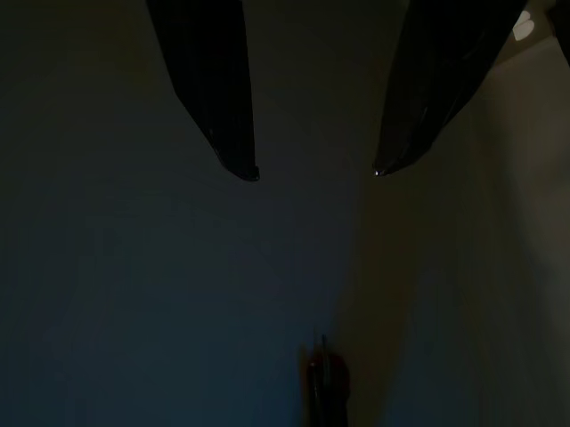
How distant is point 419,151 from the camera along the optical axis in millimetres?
88

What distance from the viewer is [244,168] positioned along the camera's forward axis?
0.101m

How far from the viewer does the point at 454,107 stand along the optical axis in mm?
77

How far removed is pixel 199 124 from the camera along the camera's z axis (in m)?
0.085

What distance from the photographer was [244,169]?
101mm
